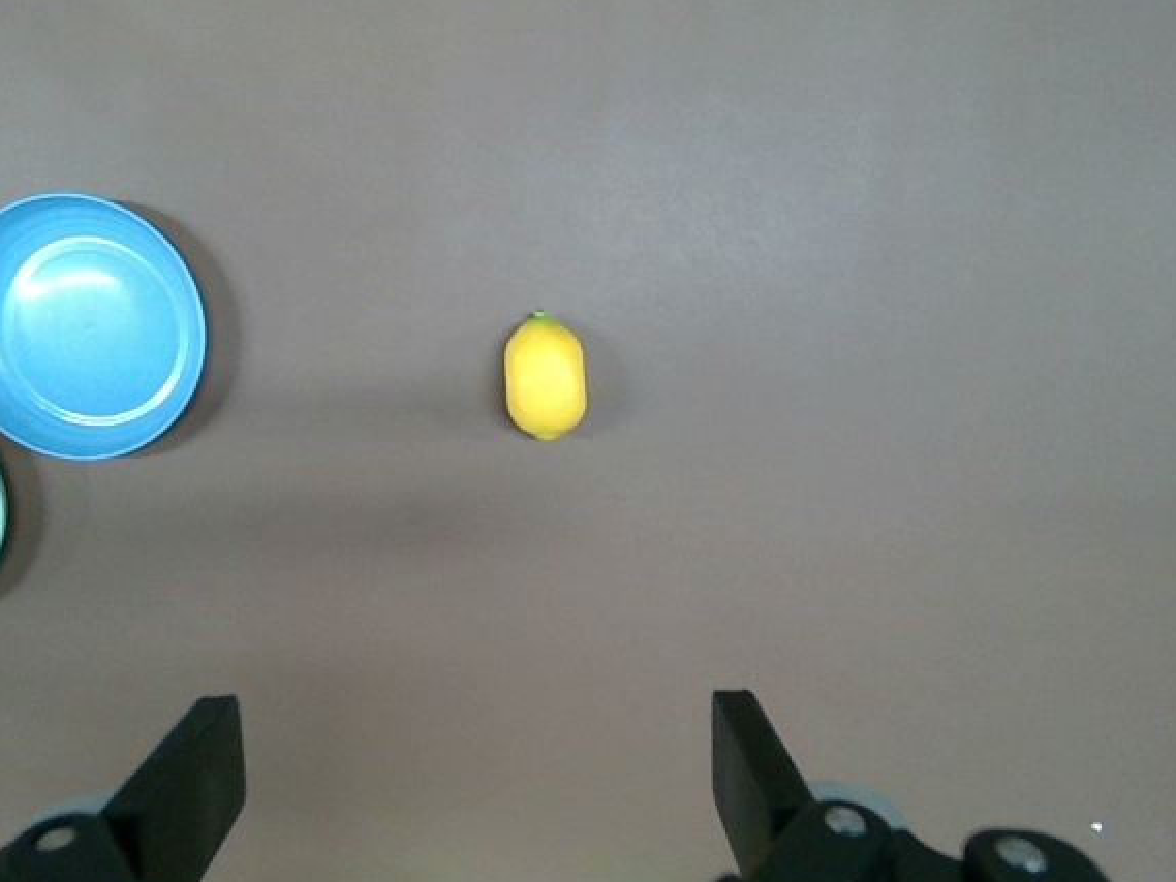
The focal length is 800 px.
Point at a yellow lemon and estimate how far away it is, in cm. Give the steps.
Position in the image: (542, 352)
Opposite edges: (540, 312), (549, 438)
Apparent size = √((549 − 540)² + (438 − 312)²) = 126 px
Physical size ≈ 9.0 cm
Distance = focal length × physical size / apparent size = 800 × 9.0 / 126 = 57.1 cm
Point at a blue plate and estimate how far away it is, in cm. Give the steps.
Position in the image: (75, 321)
Opposite edges: (74, 195), (74, 457)
Apparent size = 457 − 195 = 262 px
Physical size ≈ 19.7 cm
Distance = focal length × physical size / apparent size = 800 × 19.7 / 262 = 60.2 cm
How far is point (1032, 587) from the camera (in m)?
0.63
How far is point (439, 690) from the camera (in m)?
0.65
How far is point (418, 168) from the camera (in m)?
0.59
